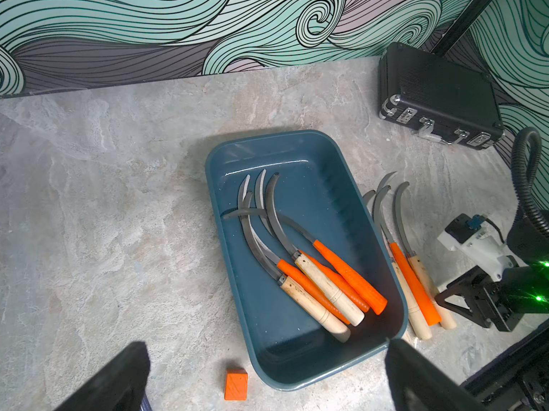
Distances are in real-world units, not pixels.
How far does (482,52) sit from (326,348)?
2.700 ft

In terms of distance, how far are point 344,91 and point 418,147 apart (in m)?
0.217

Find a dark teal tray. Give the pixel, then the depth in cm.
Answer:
(318, 170), 49.2 cm

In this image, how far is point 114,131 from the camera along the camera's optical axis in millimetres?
437

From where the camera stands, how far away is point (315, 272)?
1.311ft

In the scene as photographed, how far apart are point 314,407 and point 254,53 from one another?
63.7cm

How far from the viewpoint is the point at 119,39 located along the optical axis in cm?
42.8

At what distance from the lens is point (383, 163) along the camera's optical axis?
54.6 centimetres

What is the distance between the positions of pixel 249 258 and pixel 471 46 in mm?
821

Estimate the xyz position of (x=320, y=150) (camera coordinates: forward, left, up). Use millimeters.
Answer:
(475, -89, 100)

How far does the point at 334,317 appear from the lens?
0.388 meters

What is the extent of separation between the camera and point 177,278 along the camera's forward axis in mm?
371

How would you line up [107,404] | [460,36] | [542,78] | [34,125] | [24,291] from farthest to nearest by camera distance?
[460,36], [542,78], [34,125], [24,291], [107,404]

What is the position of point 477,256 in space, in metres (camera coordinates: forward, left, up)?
(0.361, -0.297, -0.070)

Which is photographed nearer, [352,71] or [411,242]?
[411,242]

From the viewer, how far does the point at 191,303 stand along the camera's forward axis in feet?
1.191

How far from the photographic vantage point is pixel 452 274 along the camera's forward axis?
479mm

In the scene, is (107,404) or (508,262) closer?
(107,404)
